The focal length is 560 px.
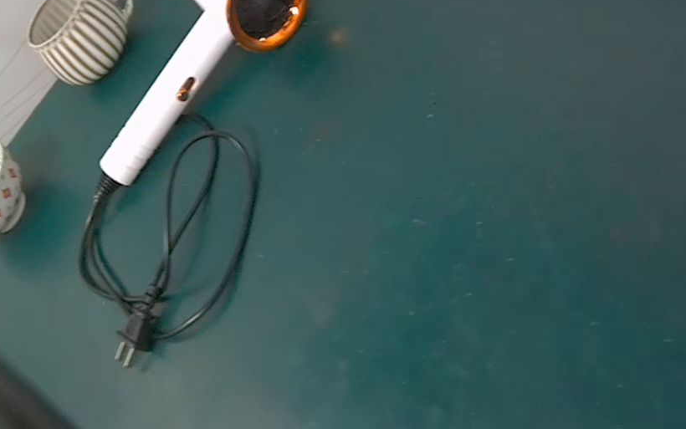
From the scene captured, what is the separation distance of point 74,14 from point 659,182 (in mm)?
529

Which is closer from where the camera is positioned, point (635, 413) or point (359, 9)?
point (635, 413)

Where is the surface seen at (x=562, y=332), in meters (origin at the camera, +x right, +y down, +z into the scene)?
(0.104, 0.054, 0.311)

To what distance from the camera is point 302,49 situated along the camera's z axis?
1.596 ft

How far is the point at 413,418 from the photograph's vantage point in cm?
32.1

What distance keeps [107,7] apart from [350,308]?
1.466ft

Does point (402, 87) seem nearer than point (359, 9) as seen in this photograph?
Yes

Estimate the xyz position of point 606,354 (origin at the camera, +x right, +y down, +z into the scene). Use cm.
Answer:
(12.0, 6.1, 30.1)

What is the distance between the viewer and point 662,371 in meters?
0.289

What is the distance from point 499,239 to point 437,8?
182 millimetres

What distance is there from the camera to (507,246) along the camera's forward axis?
342 millimetres

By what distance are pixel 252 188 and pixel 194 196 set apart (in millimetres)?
63

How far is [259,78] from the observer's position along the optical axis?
496 mm

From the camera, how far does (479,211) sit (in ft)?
1.171

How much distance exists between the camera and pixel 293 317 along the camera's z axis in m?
0.378

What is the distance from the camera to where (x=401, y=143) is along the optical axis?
1.316 feet

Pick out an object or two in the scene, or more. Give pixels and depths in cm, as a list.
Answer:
- striped mug (79, 40): 57.0 cm
- white hair dryer (188, 61): 49.2 cm

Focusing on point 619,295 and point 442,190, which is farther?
point 442,190
